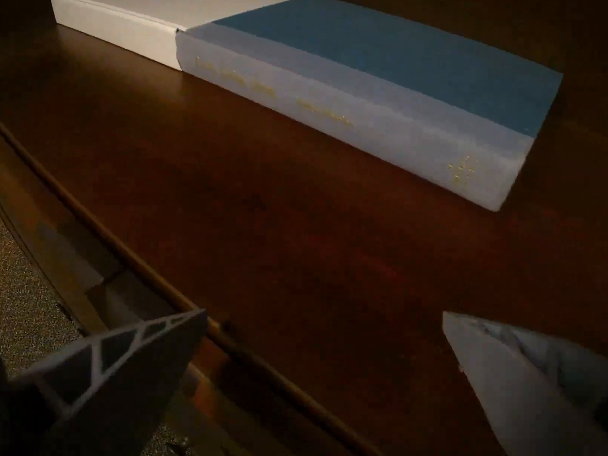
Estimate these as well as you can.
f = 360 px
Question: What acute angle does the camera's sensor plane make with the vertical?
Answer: 47°

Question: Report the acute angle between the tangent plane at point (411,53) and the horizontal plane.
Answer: 2°

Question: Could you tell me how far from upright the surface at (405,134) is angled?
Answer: 3°

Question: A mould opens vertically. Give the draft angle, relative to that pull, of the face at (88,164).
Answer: 90°

